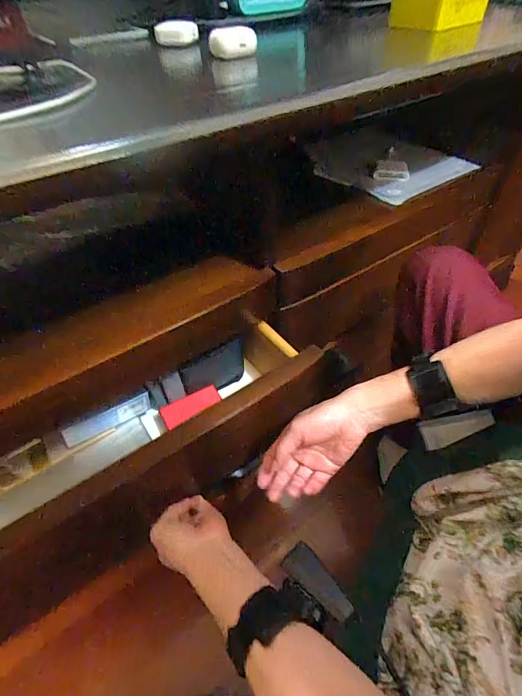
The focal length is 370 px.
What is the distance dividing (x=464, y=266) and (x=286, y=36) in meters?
0.477

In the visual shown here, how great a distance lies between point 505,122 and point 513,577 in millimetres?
725

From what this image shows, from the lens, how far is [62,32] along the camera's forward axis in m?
0.501

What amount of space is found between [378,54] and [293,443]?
76.7 cm

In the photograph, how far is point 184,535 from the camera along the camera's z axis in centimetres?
36.3

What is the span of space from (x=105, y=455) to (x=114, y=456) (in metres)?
0.011

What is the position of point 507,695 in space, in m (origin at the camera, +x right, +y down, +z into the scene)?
(0.173, 0.244, 0.259)

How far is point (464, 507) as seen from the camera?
0.387m

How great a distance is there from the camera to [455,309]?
0.511m

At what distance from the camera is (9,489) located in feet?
1.442

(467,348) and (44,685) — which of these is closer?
(467,348)

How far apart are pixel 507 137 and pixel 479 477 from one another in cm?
64.1

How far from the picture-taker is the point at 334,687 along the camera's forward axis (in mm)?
242

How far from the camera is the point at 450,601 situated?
1.081 feet

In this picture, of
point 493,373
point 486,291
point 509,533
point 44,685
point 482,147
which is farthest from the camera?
point 482,147

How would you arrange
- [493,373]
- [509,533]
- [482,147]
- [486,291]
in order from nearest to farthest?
1. [509,533]
2. [493,373]
3. [486,291]
4. [482,147]

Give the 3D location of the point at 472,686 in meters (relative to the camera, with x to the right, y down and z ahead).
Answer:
(0.158, 0.253, 0.277)

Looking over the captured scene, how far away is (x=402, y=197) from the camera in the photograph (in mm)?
608

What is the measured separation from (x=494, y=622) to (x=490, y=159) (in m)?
0.724

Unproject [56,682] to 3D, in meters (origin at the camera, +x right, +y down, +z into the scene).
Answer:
(-0.313, 0.511, 0.563)

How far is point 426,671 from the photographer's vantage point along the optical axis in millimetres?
306

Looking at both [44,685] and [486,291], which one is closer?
[486,291]

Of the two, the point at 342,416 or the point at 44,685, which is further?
the point at 44,685
